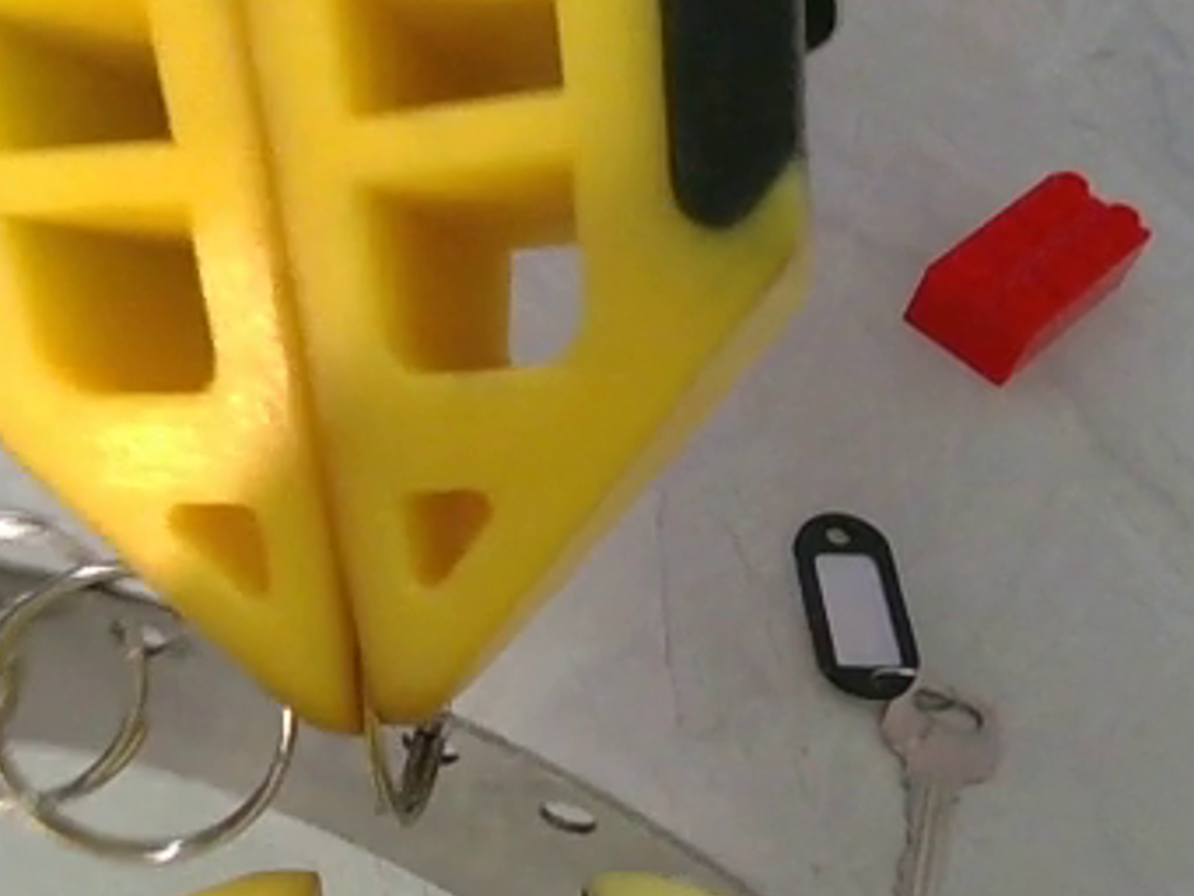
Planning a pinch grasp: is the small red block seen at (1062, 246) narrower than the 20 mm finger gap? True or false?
False.
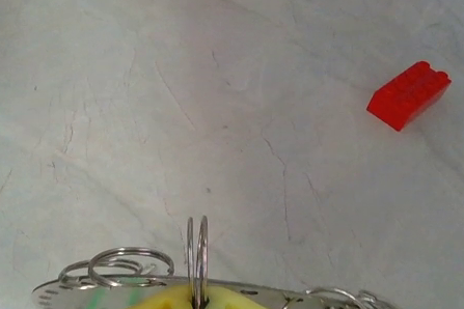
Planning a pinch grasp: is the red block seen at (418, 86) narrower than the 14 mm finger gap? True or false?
False.
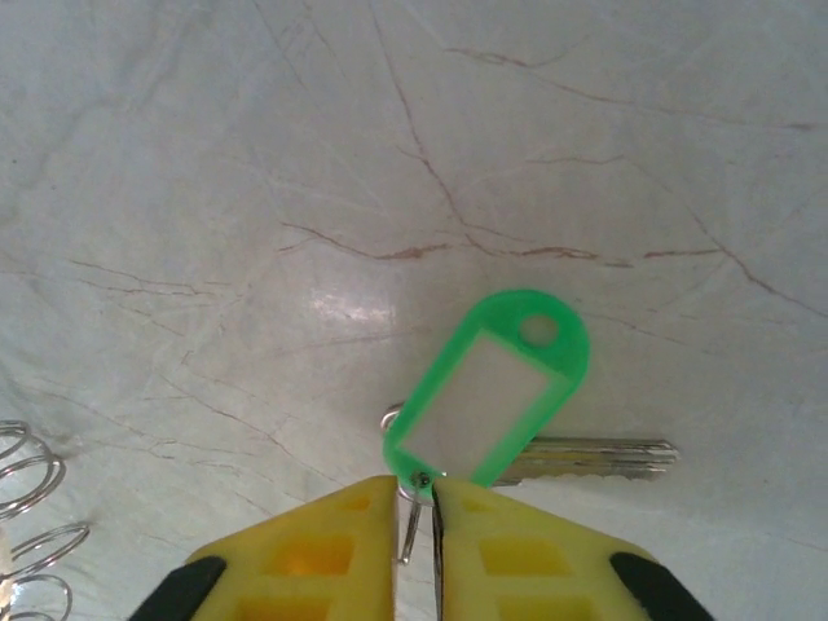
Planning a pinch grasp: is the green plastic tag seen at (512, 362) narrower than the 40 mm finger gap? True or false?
True.
